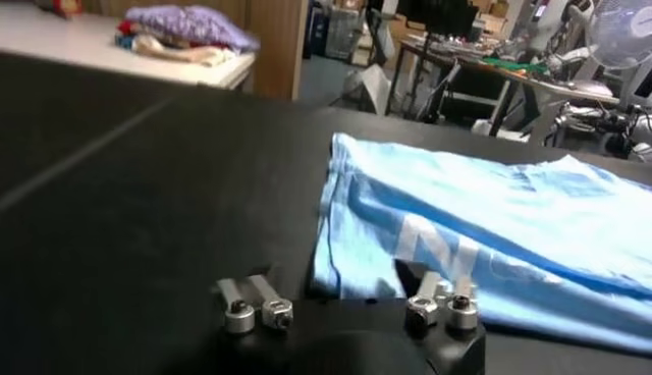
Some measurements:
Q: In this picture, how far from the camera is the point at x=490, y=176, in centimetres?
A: 43.6 centimetres.
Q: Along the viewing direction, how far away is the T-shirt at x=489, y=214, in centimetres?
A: 33.6 centimetres.
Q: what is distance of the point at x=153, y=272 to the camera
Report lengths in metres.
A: 0.214 metres.
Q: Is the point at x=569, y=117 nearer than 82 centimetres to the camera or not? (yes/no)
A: No.
